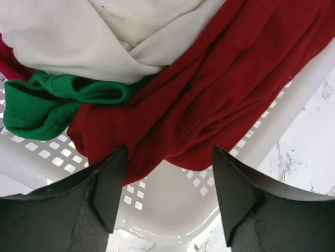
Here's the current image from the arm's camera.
Prompt: the depth at the basket at (173,202) (centimetres)? Answer in JSON.
Response: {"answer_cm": 18.2}

Prompt: From the jaws, how far left or right is the basket at (173,202) (centimetres)? Answer in JSON. Positive means left.
Response: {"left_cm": -0.4}

